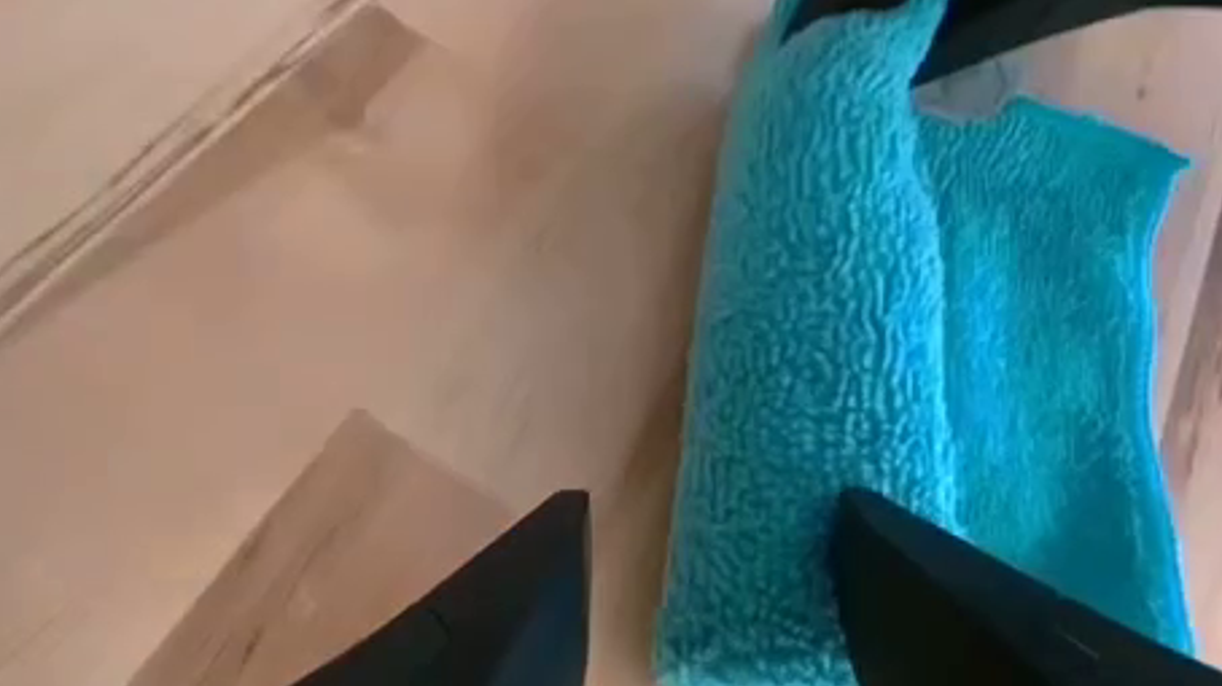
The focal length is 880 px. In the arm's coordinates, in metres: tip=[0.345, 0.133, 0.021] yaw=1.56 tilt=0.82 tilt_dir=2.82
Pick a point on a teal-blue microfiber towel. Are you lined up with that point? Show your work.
Teal-blue microfiber towel: pixel (921, 356)
Spot straight below the gripper: (719, 528)
Offset right in the image ≈ 0.026 m
Offset up in the image ≈ 0.023 m
Image right, in the arm's axes = (cos(yaw), sin(yaw)) = (cos(1.56), sin(1.56)) = (0.011, 1.000)
Image up, in the arm's axes = (-sin(yaw), cos(yaw)) = (-1.000, 0.011)
Move = offset right × image right + offset up × image up = 0.026 × (0.011, 1.000) + 0.023 × (-1.000, 0.011) = (-0.023, 0.026) m
Target = tip + move = (0.345, 0.133) + (-0.023, 0.026) = (0.322, 0.159) m
Length of the move = √((-0.023)² + 0.026²) = 0.035 m
Lined up (within 0.02 m)? 0.035 ≥ 0.02, so no
